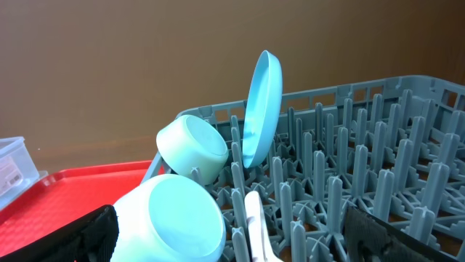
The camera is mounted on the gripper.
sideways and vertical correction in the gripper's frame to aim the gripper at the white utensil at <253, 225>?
right: 2.6 cm, down: 13.3 cm
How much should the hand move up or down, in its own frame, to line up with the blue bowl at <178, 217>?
down: 8.8 cm
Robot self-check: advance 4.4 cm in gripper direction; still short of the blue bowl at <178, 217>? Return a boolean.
true
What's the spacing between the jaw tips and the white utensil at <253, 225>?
roughly 18.2 cm
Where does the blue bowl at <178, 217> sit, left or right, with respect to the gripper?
left
